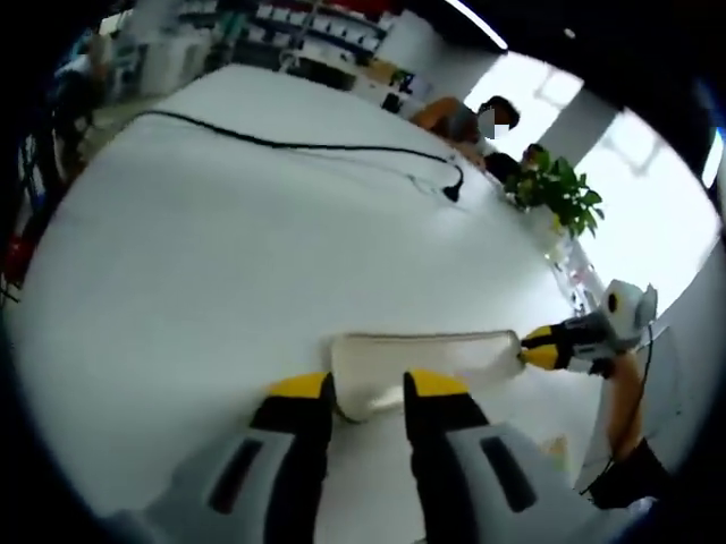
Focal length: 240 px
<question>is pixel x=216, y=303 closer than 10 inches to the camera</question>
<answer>yes</answer>
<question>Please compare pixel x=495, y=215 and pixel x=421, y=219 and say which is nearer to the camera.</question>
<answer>pixel x=421, y=219</answer>
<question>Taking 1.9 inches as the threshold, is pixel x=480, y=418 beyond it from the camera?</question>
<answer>yes</answer>
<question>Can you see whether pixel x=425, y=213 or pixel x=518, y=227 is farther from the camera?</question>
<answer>pixel x=518, y=227</answer>
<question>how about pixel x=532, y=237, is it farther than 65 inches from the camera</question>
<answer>no</answer>
